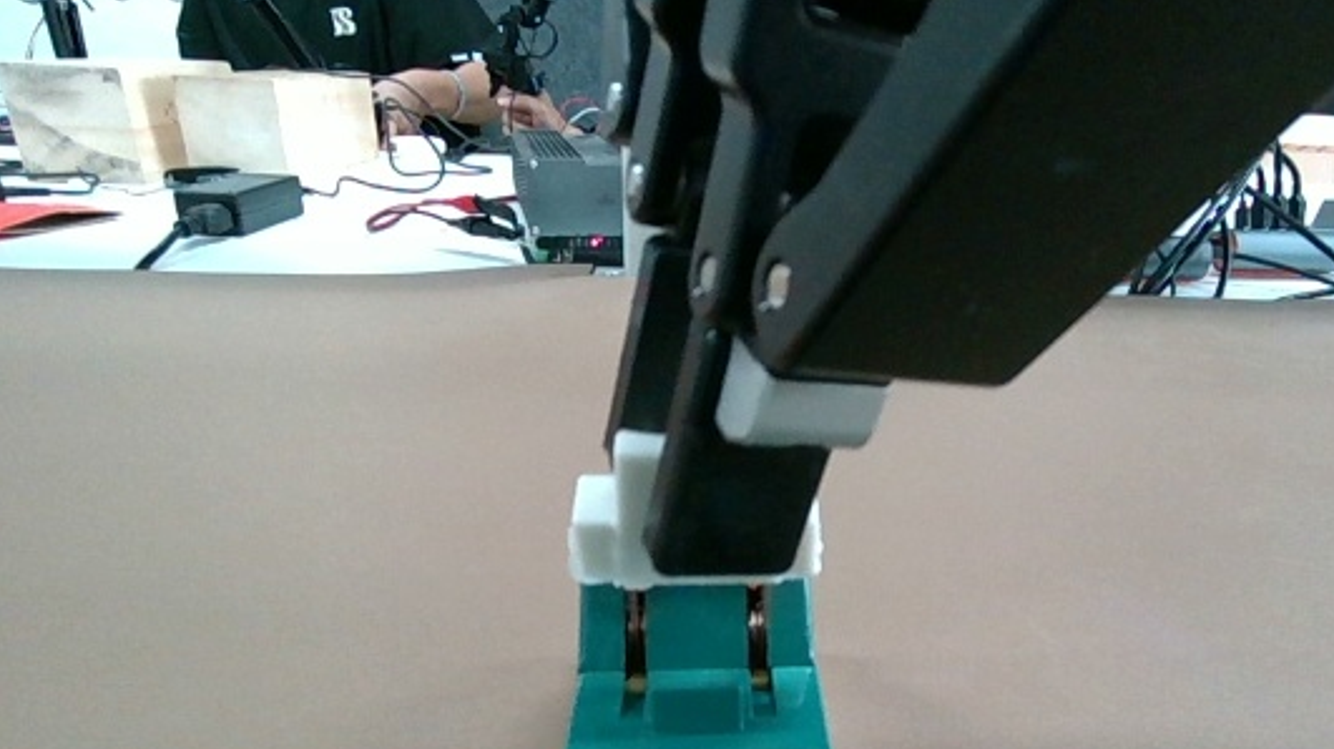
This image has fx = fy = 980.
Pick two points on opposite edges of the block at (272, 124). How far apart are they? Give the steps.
Physical size: about 19.9 cm
Edge pixels: (182, 124), (375, 124)
Size in pixels = 375 - 182 = 193 px
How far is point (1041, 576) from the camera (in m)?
0.272
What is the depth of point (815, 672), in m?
0.169
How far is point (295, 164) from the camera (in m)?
0.924
